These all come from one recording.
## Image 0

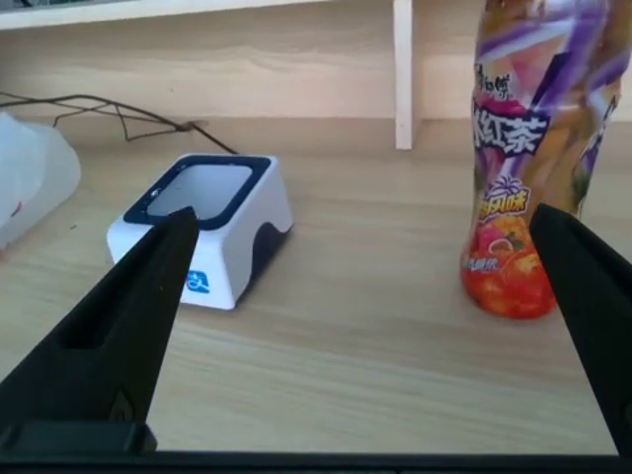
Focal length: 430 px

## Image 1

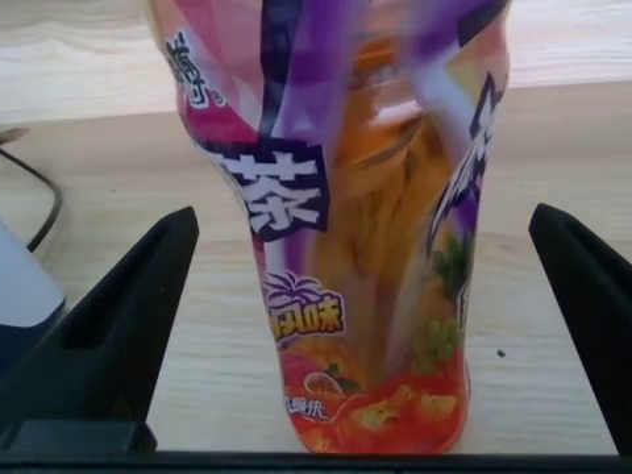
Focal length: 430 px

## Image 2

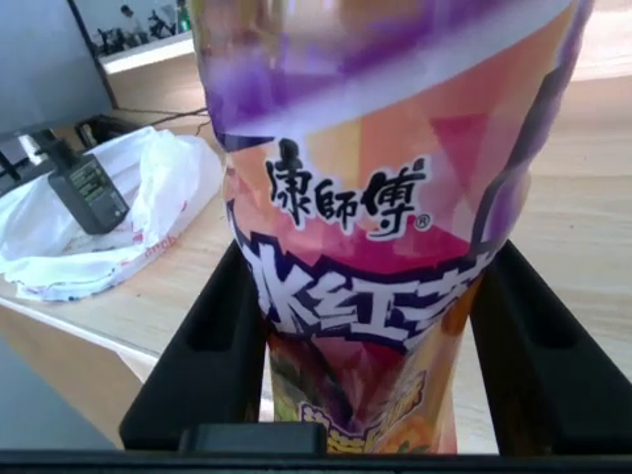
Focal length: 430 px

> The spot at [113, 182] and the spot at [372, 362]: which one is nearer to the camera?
spot at [372, 362]
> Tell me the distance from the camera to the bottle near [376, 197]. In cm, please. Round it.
6
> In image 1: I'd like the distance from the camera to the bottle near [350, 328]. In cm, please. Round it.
10
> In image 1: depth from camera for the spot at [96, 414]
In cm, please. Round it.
7
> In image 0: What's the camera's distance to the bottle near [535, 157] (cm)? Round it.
20
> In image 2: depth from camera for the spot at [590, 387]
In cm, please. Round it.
7
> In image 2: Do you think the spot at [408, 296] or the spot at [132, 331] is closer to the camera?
spot at [408, 296]
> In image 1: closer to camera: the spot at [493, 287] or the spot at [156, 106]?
spot at [493, 287]
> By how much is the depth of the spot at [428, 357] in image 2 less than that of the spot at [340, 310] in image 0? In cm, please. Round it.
20
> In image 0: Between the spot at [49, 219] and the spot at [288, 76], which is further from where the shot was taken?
spot at [288, 76]
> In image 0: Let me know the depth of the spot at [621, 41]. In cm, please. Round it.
17
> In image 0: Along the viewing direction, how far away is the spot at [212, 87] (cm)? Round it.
66
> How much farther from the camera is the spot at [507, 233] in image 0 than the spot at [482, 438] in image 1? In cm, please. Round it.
8
